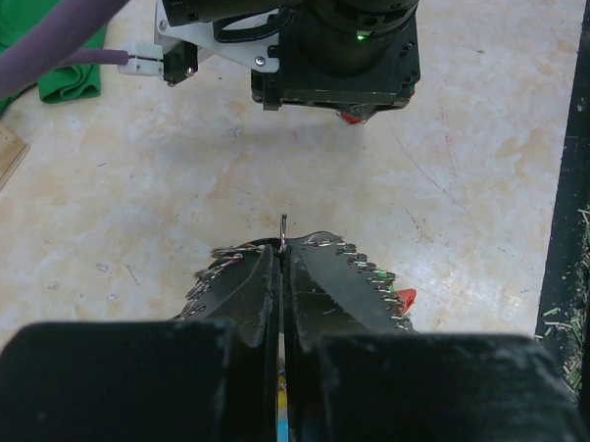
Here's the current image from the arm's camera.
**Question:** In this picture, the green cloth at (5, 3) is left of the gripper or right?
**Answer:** Left, I think.

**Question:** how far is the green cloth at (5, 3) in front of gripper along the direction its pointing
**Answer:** About 297 mm.

